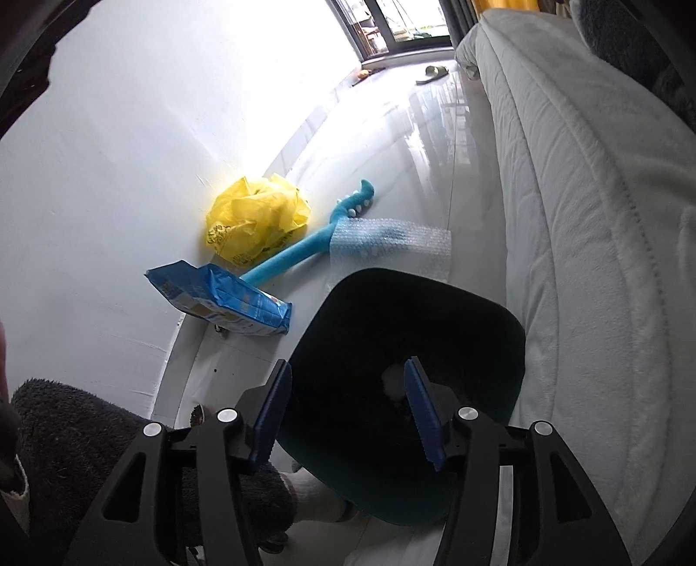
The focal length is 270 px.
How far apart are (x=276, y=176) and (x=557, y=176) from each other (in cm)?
93.8

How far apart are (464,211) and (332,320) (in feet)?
1.674

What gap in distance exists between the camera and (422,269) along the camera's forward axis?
0.585 m

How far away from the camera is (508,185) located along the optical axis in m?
0.263

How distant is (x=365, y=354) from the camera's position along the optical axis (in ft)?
0.842

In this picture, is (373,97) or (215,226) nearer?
(215,226)

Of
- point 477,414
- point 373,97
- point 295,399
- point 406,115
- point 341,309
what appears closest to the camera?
point 477,414

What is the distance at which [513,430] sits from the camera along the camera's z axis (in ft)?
0.229

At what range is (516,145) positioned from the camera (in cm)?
20.6

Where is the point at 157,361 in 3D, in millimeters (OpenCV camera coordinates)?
(-598, 212, 665)

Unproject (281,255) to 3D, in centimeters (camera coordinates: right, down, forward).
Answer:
(-18.5, -10.5, 72.2)

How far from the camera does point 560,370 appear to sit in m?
0.097

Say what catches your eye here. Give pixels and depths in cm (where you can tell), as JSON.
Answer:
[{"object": "dark bin", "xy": [500, 325], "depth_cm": 20.5}, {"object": "pale crumpled wad", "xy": [392, 379]}]

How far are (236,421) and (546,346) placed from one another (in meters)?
0.156

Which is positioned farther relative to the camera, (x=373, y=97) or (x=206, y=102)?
(x=373, y=97)

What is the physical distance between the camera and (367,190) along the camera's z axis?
74.6 centimetres

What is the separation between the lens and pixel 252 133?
88.2 centimetres

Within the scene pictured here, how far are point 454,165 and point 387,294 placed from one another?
2.113 feet
